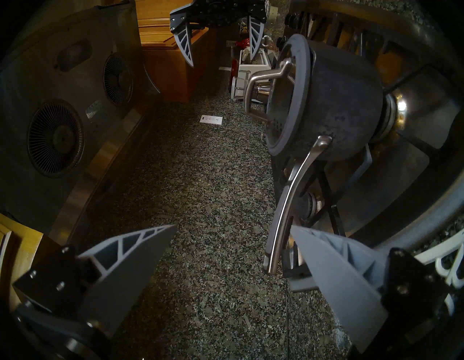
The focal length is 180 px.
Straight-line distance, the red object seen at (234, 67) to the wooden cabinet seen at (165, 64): 37.7 cm.
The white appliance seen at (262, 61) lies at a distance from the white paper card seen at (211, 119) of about 47.1 cm.
